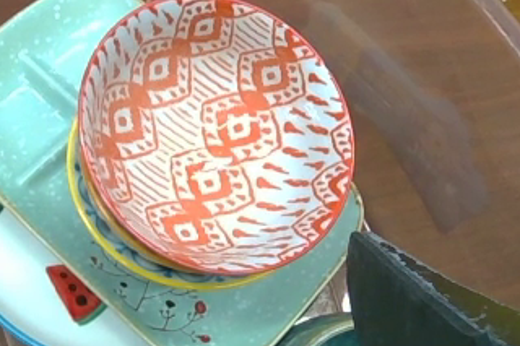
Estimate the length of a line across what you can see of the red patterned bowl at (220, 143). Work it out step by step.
Actual size ≈ 11.7 cm
Opposite edges: (111, 30), (319, 237)
Size in the image = √((319 − 111)² + (237 − 30)²) = 293 px
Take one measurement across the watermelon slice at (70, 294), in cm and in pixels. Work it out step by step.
Actual size ≈ 3.4 cm
Opposite edges: (45, 269), (94, 317)
Size in the image = √((94 − 45)² + (317 − 269)²) = 69 px
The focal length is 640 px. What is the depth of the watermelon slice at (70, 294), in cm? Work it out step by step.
Distance = focal length × actual size / size in the image = 640 × 3.4 / 69 = 31.5 cm
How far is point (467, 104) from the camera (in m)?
0.297
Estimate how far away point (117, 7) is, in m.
0.364
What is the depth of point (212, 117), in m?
0.300
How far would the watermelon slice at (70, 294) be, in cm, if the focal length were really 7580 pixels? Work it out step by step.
Distance = focal length × actual size / size in the image = 7580 × 3.4 / 69 = 373.5 cm
